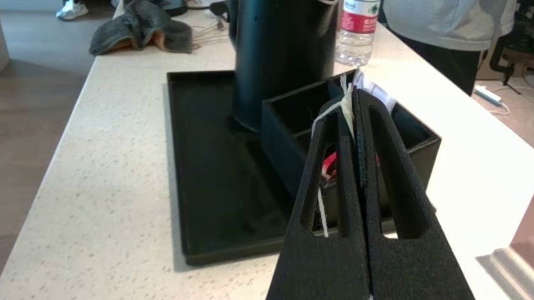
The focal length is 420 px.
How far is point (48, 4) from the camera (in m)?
3.738
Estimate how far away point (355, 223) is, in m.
0.083
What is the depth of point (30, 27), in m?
3.518
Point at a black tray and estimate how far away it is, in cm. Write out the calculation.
Location: (235, 200)
Edges: (176, 169), (269, 161)
Size in the image = sqrt((269 - 176)^2 + (169 - 161)^2) = 93 px
Real size ≈ 10.1 cm
Depth = focal length * real size / size in the image = 420 * 10.1 / 93 = 45.6 cm
